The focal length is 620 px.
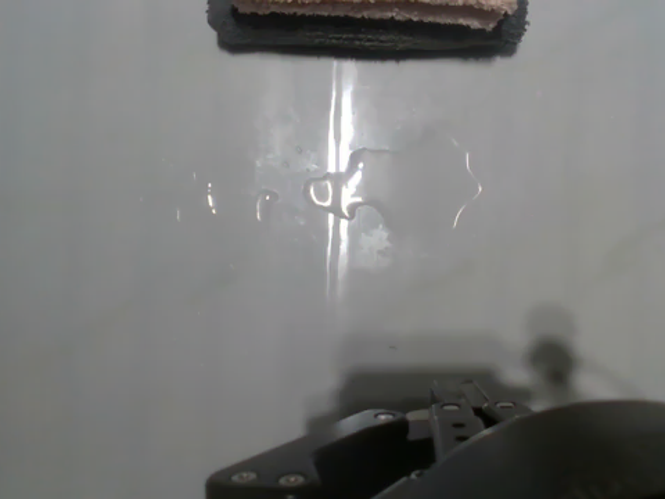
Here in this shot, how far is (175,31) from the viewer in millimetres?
406

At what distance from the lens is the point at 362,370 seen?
1.325ft

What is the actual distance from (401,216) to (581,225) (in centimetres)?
11.6

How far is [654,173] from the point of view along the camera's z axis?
399 mm

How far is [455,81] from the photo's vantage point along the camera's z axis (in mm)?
402

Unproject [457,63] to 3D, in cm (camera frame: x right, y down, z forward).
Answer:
(8.1, -12.0, 40.2)

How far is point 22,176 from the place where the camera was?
1.340ft

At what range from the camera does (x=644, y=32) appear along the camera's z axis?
39.9 cm

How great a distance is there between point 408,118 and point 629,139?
142mm

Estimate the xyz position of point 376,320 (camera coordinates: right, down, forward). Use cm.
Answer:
(2.8, 4.6, 40.4)

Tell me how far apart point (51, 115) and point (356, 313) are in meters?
0.233

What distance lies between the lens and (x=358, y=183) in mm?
404

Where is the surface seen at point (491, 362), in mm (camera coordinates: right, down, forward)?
(102, 73, 402)

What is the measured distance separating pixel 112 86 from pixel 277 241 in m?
0.144

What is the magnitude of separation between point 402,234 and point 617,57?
178 millimetres

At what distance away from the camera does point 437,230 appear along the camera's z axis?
0.403 metres

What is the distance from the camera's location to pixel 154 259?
0.407 m

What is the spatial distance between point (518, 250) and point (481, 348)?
0.223 ft
